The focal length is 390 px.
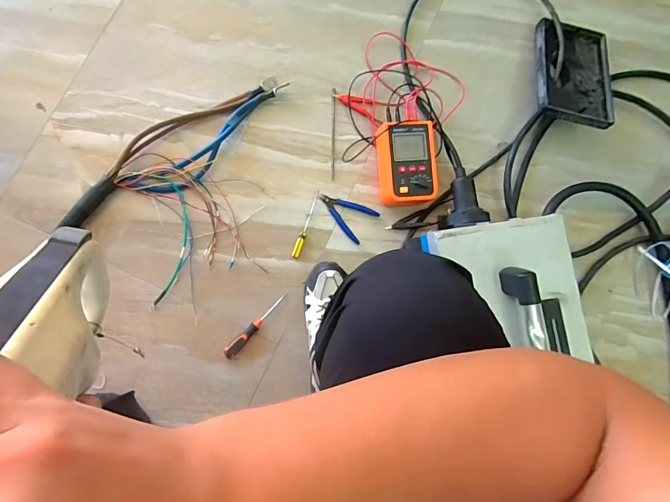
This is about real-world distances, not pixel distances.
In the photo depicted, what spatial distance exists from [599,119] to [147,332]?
1027mm

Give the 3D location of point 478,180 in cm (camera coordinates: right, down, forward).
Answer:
(31.9, -15.9, 91.7)

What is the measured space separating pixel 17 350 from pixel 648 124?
1.20m

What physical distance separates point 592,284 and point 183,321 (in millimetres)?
881

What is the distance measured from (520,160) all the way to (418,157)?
0.815ft

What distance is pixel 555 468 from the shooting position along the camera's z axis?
19.9 centimetres

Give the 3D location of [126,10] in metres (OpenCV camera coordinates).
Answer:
(-0.440, -0.508, 0.789)

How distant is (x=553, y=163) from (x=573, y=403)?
2.804ft

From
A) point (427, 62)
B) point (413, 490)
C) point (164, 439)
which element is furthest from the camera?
point (427, 62)

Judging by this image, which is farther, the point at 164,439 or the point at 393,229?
the point at 393,229

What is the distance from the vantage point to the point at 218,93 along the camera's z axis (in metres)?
0.81

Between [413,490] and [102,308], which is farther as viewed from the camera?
[102,308]

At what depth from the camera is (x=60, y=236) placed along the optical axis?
25.6cm

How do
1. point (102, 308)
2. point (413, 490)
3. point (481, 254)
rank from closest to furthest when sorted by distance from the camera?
1. point (413, 490)
2. point (102, 308)
3. point (481, 254)

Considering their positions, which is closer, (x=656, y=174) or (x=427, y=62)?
(x=427, y=62)

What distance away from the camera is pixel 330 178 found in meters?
0.83

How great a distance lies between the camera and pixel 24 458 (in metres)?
0.10

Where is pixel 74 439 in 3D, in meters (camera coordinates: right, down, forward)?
(-0.084, 0.060, 0.119)

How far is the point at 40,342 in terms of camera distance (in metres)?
0.18

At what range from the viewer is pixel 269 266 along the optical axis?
0.78 meters

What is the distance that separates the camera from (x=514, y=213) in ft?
2.85

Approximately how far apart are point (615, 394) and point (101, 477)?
0.24 metres

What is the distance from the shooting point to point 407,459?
18.1cm
